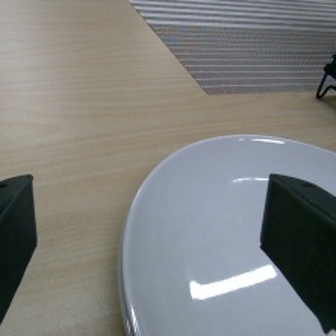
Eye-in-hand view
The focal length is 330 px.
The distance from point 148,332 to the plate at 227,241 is 2.9 inches.
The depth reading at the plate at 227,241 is 7.3 inches.
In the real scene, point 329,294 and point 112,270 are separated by 4.1 inches, point to point.
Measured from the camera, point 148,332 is 5.0 inches away.
